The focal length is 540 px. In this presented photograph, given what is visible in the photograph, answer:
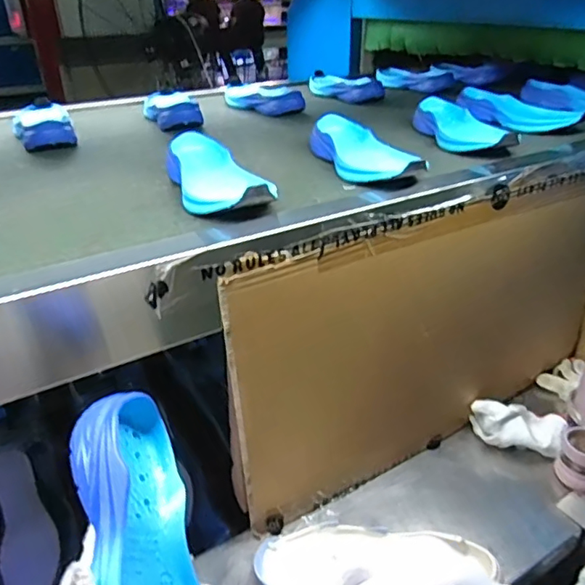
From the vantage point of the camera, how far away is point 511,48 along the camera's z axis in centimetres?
111.5

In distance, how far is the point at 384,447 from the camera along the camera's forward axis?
2.643ft

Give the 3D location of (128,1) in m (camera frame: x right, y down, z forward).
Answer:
(-0.551, -0.974, 1.807)

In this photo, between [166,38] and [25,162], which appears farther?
[166,38]

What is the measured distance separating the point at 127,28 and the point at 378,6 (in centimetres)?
97.9

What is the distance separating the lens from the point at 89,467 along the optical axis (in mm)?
359

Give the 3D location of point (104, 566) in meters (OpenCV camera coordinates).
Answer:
(-0.108, 0.157, 0.309)

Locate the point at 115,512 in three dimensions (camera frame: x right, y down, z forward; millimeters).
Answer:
(-110, 135, 333)

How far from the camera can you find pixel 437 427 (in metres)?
0.856

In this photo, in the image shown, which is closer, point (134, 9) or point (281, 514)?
point (281, 514)

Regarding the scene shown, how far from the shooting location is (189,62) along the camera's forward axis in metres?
2.003

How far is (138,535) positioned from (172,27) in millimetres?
1941

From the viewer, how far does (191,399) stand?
3.291ft

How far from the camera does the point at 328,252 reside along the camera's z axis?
0.576 meters

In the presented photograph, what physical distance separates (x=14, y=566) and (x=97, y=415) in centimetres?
49.8

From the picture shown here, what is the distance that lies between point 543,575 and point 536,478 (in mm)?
132

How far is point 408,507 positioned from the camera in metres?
0.743

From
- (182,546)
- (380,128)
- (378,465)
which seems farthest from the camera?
(380,128)

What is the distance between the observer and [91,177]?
0.713m

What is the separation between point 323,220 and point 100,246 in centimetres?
22.2

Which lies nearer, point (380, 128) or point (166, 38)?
point (380, 128)

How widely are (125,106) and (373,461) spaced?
82.9 centimetres

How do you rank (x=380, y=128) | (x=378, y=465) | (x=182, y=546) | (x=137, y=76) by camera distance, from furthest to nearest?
1. (x=137, y=76)
2. (x=380, y=128)
3. (x=378, y=465)
4. (x=182, y=546)
